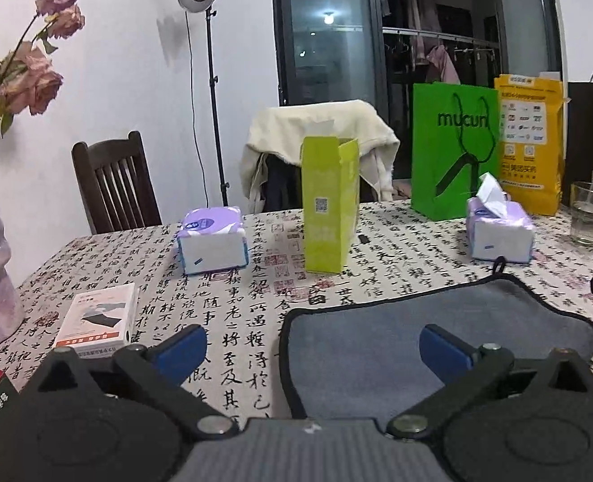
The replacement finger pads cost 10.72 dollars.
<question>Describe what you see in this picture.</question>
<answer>My gripper is over a table with a calligraphy-patterned cloth, holding a grey fabric item, tissue packs, boxes and shopping bags, with chairs and hanging clothes behind.</answer>
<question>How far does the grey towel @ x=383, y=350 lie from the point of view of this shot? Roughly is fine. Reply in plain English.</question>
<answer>Roughly 29 cm from the viewpoint.</answer>
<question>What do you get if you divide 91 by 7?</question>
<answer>13</answer>
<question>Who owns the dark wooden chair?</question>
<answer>I can't tell from the photo.</answer>
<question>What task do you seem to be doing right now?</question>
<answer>I seem to be working with a grey cloth bag or pouch lying on the table, though exactly what I'll do with it isn't clear.</answer>
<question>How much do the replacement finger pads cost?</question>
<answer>10.72 dollars</answer>
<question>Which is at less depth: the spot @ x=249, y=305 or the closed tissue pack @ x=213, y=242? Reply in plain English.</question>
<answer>The spot @ x=249, y=305 is closer to the camera.</answer>
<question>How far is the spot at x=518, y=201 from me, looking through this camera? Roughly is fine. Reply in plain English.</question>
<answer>64 cm, roughly.</answer>
